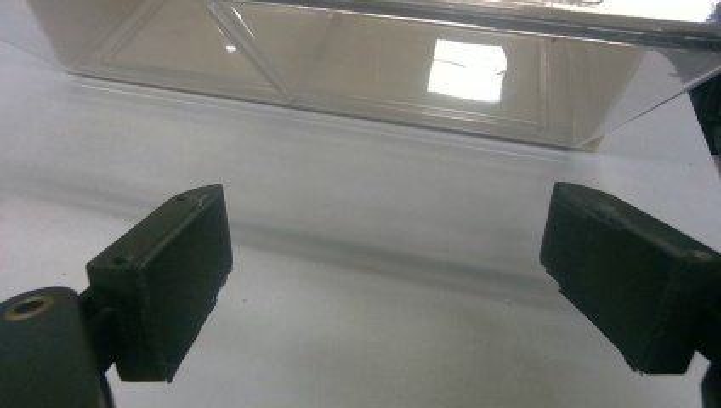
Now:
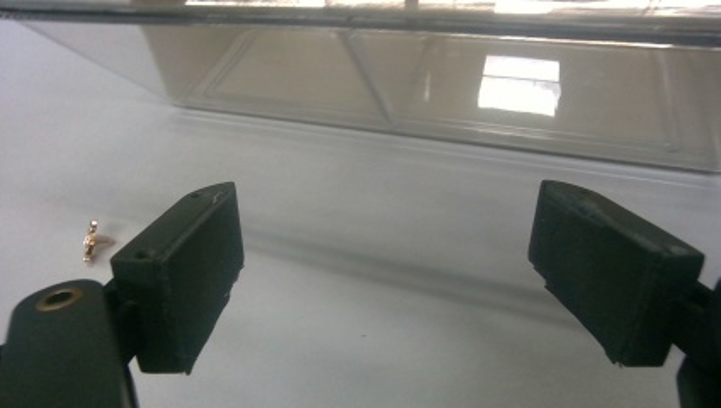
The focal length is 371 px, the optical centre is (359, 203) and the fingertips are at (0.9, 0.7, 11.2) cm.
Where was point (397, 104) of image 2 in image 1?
[297, 79]
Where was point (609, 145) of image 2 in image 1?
[489, 122]
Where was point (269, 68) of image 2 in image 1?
[171, 38]
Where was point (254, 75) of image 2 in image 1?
[155, 44]
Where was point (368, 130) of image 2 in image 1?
[266, 103]
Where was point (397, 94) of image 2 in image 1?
[297, 68]
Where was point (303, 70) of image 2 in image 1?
[205, 41]
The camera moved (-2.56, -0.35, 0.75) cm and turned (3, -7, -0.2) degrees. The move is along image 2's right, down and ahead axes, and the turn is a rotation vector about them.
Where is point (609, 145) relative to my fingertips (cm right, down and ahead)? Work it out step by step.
Same point in image 1: (489, 122)
Lens distortion: small
Without the rotation = (489, 122) rotated by (-3, 7, 0.2) degrees = (541, 139)
Shift in x = 541 - 609 = -68 px
Pixels from centre = 541 - 359 = 182 px
Depth = (focal length * move right - pixels from centre * move ahead) / shift = (371 * (-2.56) - 182 * 0.75) / (-68) = (-949.76 - 136.5) / (-68) = -1086.26 / (-68) = 16.0 cm
Right of the camera = (x - centre x) * depth / focal length = (609 - 359) * 16.0 / 371 = 10.8 cm
Down from the camera = (y - centre y) * depth / focal length = (145 - 203) * 16.0 / 371 = -2.5 cm
Offset = (right, down, depth) - fingertips = (10.8, -2.5, 16.0) - (0.9, 0.7, 11.2) = (9.9, -3.2, 4.8) cm
Between the fingers? no
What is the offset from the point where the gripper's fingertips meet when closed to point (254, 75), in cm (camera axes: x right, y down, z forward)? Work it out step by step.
Same point in image 1: (155, 44)
Lens distortion: small
Without the rotation = (155, 44) rotated by (-3, 7, 0.2) degrees = (214, 74)
Shift in x = 214 - 254 = -40 px
Pixels from centre = 214 - 359 = -145 px
Depth = (focal length * move right - pixels from centre * move ahead) / shift = (371 * (-2.56) - (-145) * 0.75) / (-40) = (-949.76 - (-108.75)) / (-40) = -841.01 / (-40) = 21.0 cm
Right of the camera = (x - centre x) * depth / focal length = (254 - 359) * 21.0 / 371 = -5.9 cm
Down from the camera = (y - centre y) * depth / focal length = (75 - 203) * 21.0 / 371 = -7.2 cm
Offset = (right, down, depth) - fingertips = (-5.9, -7.2, 21.0) - (0.9, 0.7, 11.2) = (-6.8, -7.9, 9.8) cm
Between the fingers? no
